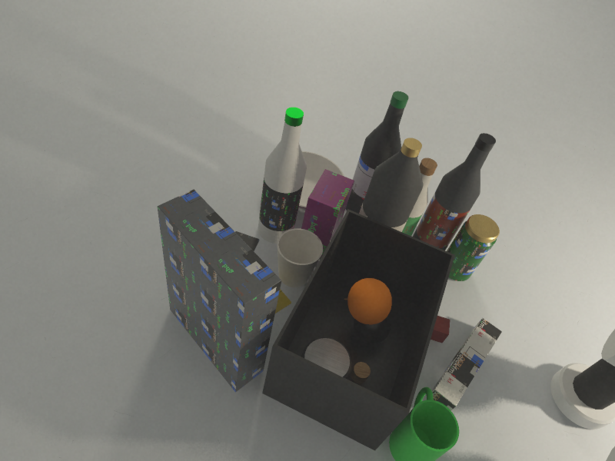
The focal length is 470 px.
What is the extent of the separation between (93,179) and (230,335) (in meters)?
0.567

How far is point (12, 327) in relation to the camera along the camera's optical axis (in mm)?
781

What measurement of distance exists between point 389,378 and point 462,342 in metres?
0.175

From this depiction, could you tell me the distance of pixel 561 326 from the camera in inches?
37.69

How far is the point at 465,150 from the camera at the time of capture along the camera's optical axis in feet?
4.245

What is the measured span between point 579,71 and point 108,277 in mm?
1722

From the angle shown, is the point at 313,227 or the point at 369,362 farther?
the point at 313,227

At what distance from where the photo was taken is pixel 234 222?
100.1 cm

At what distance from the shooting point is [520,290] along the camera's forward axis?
3.286 feet

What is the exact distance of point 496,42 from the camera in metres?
1.757

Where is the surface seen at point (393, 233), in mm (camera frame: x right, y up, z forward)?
(150, -6, 828)

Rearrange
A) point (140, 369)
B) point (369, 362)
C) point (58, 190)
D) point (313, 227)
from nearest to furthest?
1. point (140, 369)
2. point (369, 362)
3. point (313, 227)
4. point (58, 190)

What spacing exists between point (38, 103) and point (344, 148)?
0.758 m

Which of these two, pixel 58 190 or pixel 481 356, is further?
pixel 58 190

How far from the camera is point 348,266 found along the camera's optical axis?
93.8cm

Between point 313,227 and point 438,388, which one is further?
point 313,227

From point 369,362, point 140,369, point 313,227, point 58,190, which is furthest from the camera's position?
point 58,190

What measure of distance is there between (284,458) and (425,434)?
234 mm

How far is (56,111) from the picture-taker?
3.736 feet

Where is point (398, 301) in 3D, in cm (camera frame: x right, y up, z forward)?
(18.0, -14.0, 93.2)

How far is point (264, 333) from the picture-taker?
676 millimetres

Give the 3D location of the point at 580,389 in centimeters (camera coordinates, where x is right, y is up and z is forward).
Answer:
(47.1, -27.4, 81.6)

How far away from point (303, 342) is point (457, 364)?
0.273 m
